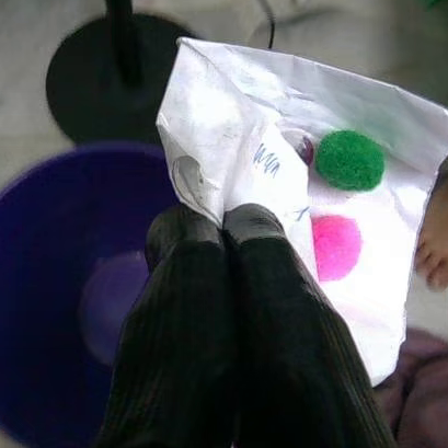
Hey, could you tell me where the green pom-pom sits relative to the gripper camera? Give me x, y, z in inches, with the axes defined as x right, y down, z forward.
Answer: (2.1, -0.5, 5.5)
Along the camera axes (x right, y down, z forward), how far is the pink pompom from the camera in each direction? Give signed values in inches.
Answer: (1.9, 0.4, 5.4)
